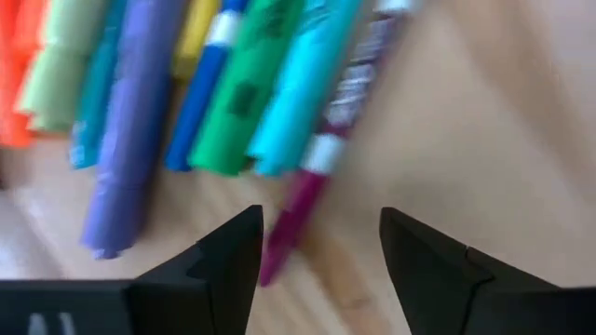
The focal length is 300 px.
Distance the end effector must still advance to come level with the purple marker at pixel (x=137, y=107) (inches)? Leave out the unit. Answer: 0.4
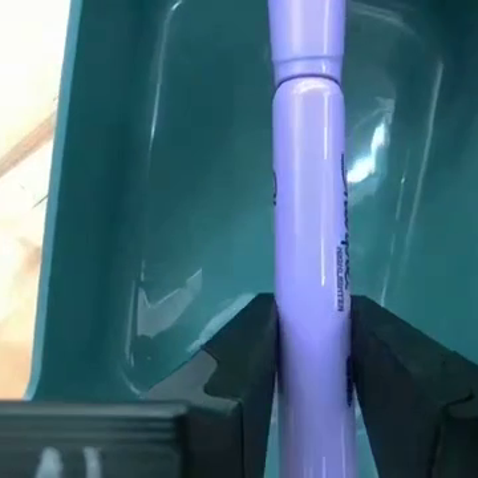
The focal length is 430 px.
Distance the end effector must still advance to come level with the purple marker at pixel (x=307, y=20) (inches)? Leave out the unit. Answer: 0.2
